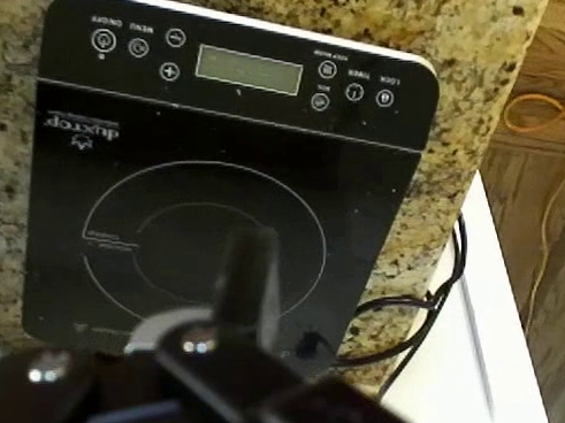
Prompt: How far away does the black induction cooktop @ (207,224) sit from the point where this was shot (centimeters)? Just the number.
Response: 69.9

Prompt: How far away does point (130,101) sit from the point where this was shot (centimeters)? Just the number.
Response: 62.3

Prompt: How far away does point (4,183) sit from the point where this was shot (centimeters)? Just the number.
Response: 75.2

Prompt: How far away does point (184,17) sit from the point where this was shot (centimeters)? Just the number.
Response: 59.9

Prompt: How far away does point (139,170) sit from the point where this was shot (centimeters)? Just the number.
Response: 66.1

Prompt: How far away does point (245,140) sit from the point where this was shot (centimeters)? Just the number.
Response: 64.7

